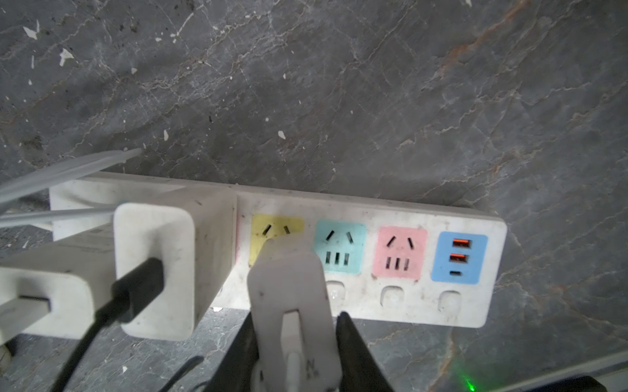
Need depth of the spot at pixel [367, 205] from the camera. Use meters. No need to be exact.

0.15

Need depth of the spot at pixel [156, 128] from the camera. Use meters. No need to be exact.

0.16

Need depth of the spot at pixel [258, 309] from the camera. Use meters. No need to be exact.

0.08

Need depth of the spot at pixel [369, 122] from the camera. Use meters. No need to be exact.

0.17

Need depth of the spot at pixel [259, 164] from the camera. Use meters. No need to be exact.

0.17

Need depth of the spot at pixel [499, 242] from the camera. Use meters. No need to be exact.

0.15

